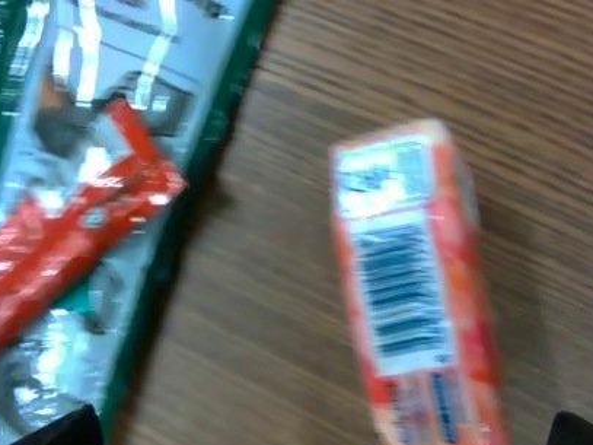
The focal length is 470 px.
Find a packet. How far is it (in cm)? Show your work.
Position in the image: (407, 225)
Opposite edges: (350, 316), (484, 299)
Span in the image = sqrt((484 - 350)^2 + (316 - 299)^2) = 135 px
Actual span: about 2.6 cm
Depth = focal length * actual span / span in the image = 470 * 2.6 / 135 = 9.1 cm
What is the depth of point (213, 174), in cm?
15.5
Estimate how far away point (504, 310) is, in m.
0.14
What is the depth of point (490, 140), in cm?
13.8
